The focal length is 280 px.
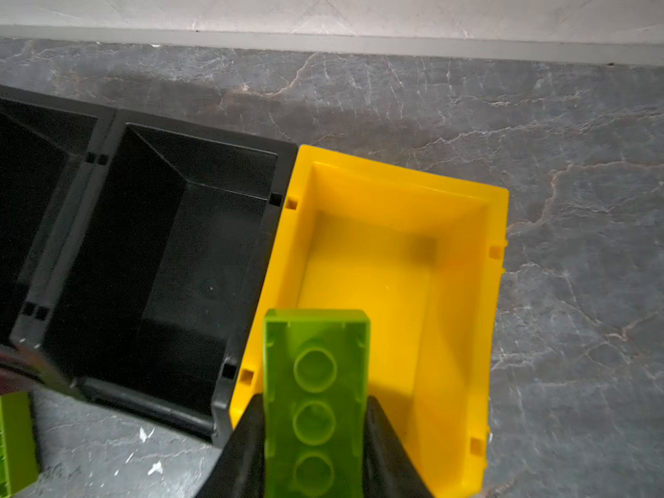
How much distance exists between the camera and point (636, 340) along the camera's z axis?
8.62 inches

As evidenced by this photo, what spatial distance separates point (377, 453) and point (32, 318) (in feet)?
0.632

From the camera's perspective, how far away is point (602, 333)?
0.220m

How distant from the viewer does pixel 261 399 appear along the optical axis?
0.086m

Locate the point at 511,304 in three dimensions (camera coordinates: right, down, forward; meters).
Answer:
(0.137, 0.040, 0.224)

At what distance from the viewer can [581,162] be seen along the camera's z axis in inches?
9.69

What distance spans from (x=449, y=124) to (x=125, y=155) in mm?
255

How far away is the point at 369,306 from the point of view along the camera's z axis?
21.9 centimetres

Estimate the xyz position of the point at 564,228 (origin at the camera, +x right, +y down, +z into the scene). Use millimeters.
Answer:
(185, -16, 236)

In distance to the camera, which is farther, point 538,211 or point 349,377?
point 538,211

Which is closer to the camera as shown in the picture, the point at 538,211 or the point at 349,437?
the point at 349,437

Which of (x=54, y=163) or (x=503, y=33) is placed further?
(x=503, y=33)

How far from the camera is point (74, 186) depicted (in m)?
0.159

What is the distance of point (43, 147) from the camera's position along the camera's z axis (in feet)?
0.735

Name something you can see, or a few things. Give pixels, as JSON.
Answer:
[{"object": "lime green brick", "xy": [315, 388]}]

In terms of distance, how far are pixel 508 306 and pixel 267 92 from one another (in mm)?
270

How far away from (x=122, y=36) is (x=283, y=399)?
391 mm

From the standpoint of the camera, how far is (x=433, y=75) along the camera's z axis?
0.264 meters
